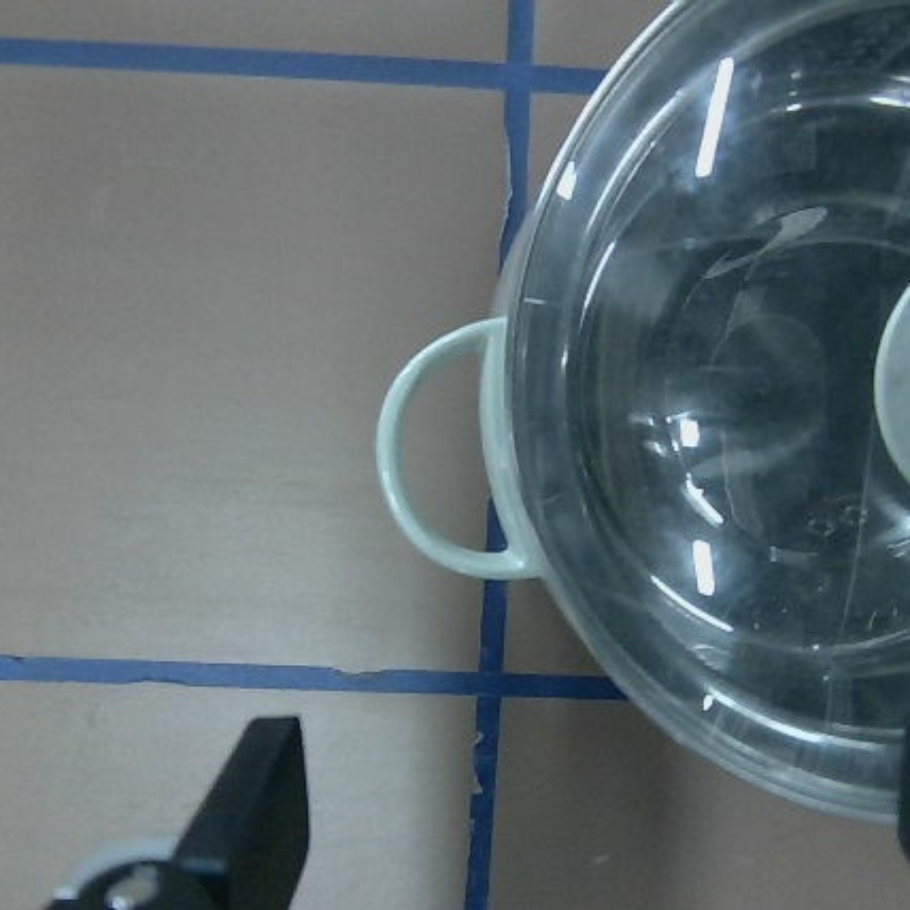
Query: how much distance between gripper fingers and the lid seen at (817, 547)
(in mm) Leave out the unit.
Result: 209
